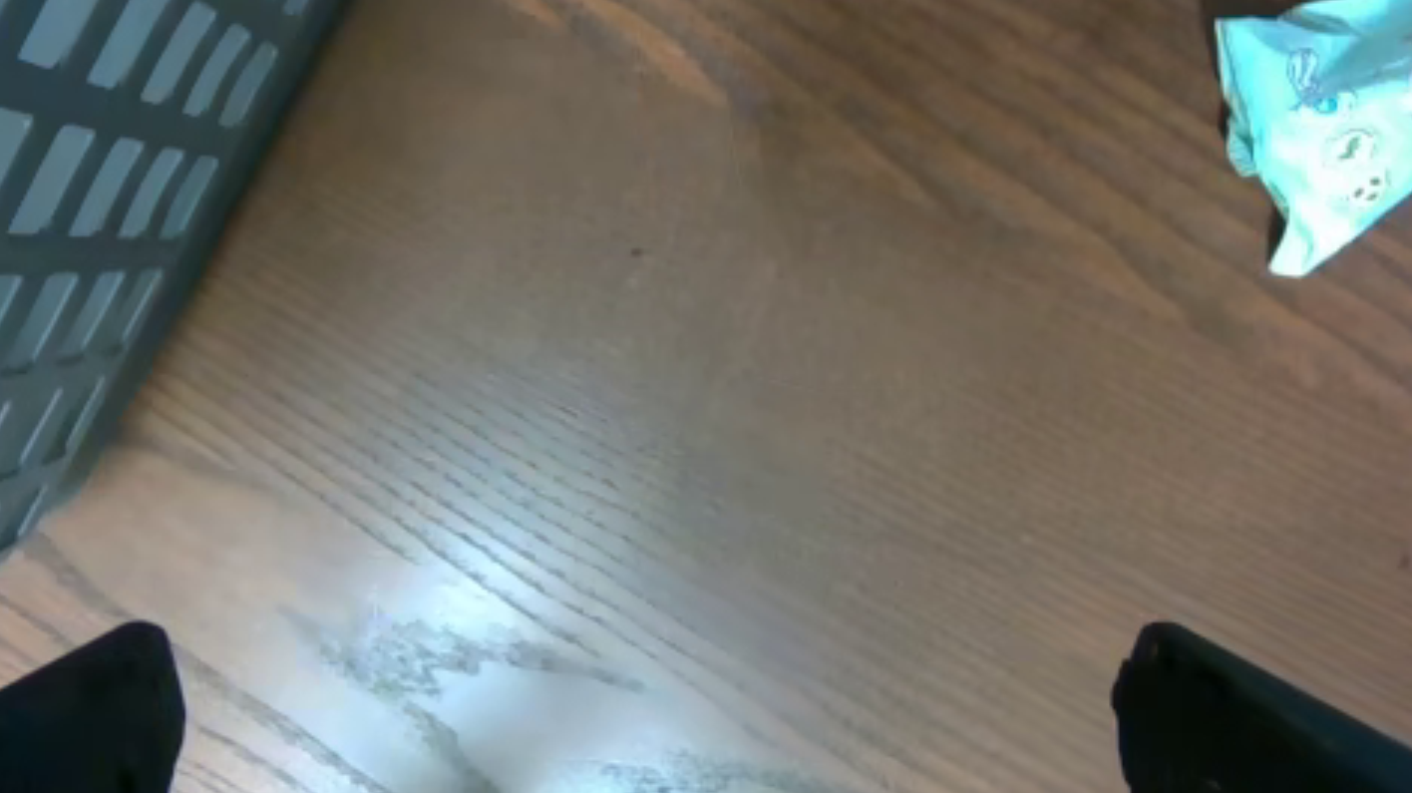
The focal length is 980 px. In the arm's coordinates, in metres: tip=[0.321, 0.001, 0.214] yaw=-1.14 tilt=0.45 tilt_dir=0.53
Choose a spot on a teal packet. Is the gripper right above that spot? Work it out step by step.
Teal packet: pixel (1371, 82)
Where the gripper would land: (665, 439)
Gap right in the image ≈ 0.195 m
Gap up in the image ≈ 0.106 m
Image right, in the arm's axes = (cos(yaw), sin(yaw)) = (cos(-1.14), sin(-1.14)) = (0.418, -0.909)
Image up, in the arm's axes = (-sin(yaw), cos(yaw)) = (0.909, 0.418)
Move = gap right * image right + gap up * image up = 0.195 * (0.418, -0.909) + 0.106 * (0.909, 0.418) = (0.178, -0.133) m
Goal = tip + move = (0.321, 0.001) + (0.178, -0.133) = (0.499, -0.132) m
Distance to move = sqrt(0.178^2 + (-0.133)^2) = 0.222 m
Lined up (within 0.02 m)? 0.222 >= 0.02, so no
